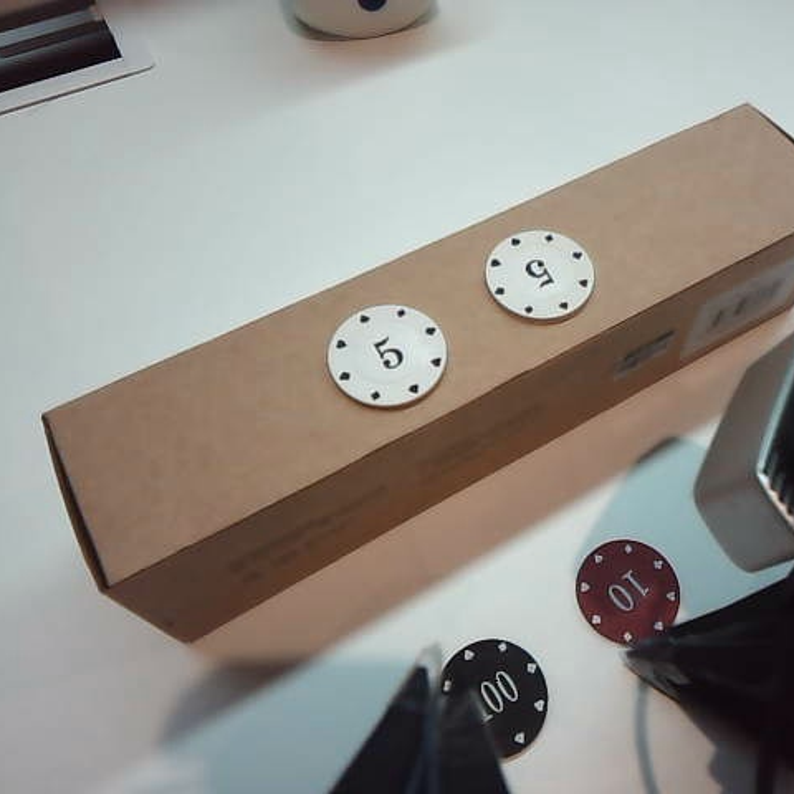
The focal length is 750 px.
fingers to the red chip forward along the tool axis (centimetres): 15.0
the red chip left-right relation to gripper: right
